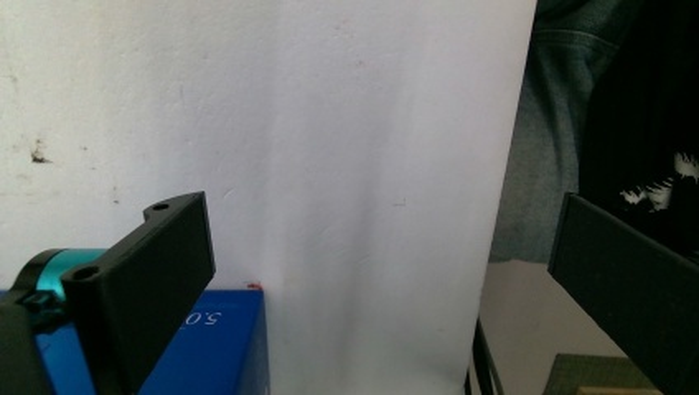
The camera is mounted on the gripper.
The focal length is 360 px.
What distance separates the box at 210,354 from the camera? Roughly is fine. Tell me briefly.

Maybe 17 cm.

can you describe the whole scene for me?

two black gripper fingers reach in from the left and right, in front of a big white surface with a few dark marks and scuffs. at the lower left there's a blue box-like object with pale printing on it, and a teal piece sits by the left finger. on the right you can see some denim and black fabric, with a pale surface below it.

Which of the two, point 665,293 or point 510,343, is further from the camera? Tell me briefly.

Point 510,343 is the more distant one.

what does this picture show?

a close view from between two black gripper fingers of a scuffed white surface, with a blue box-like object at the lower left and denim and black fabric on the right.

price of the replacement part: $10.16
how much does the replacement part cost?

$10.16

